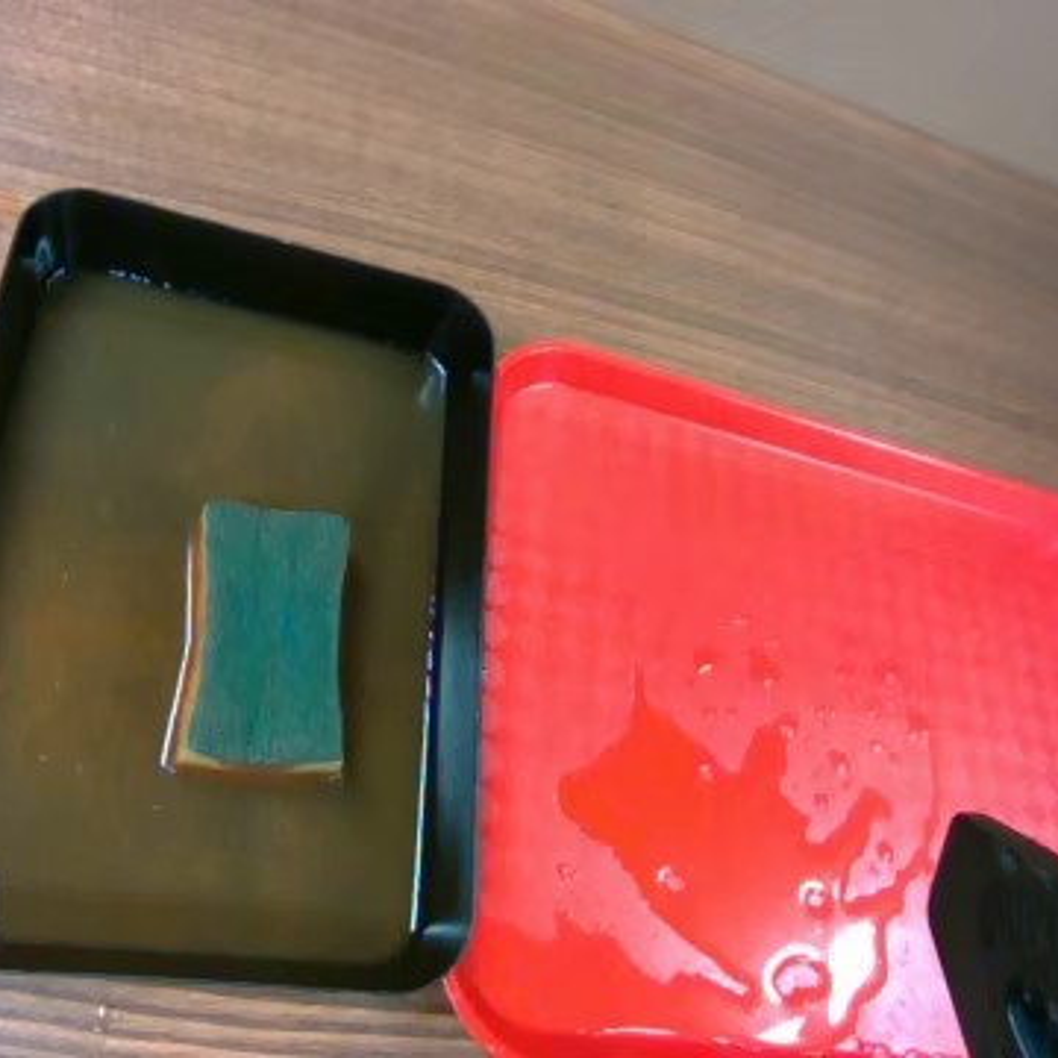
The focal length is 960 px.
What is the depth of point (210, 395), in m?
0.384
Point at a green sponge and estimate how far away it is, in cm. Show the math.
Location: (268, 630)
Edges: (251, 773), (266, 506)
Size in the image = √((266 − 251)² + (773 − 506)²) = 267 px
Physical size ≈ 9.3 cm
Depth = focal length × physical size / size in the image = 960 × 9.3 / 267 = 33.4 cm
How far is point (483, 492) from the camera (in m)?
0.382
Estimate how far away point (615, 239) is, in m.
0.506
